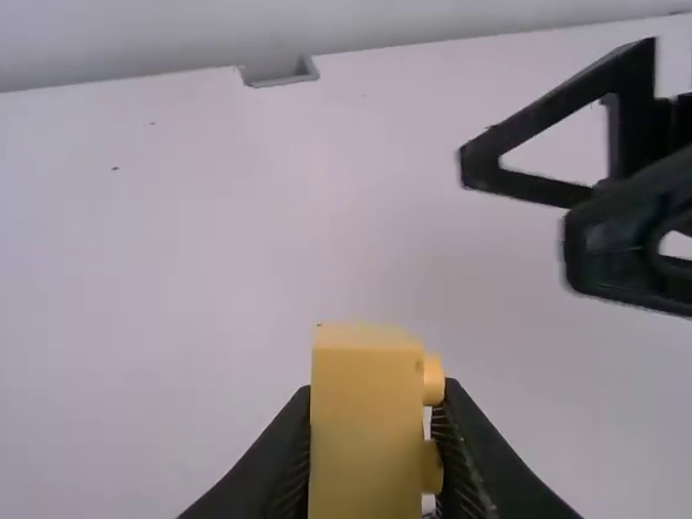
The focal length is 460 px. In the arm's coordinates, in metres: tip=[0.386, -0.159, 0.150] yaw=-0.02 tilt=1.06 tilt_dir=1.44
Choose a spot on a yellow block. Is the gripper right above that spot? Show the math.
Yellow block: at (367, 425)
Where the gripper would land: (378, 407)
Offset right in the picture ≈ -0.006 m
Offset up in the picture ≈ -0.008 m
Picture right, in the arm's axes = (cos(yaw), sin(yaw)) = (cos(-0.02), sin(-0.02)) = (1.000, -0.020)
Picture up, in the arm's axes = (-sin(yaw), cos(yaw)) = (0.020, 1.000)
Move = offset right × picture right + offset up × picture up = -0.006 × (1.000, -0.020) + (-0.008) × (0.020, 1.000) = (-0.006, -0.008) m
Goal = tip + move = (0.386, -0.159) + (-0.006, -0.008) = (0.380, -0.167) m
Length of the move = √((-0.006)² + (-0.008)²) = 0.010 m
Lined up (within 0.02 m)? 0.010 < 0.02, so yes
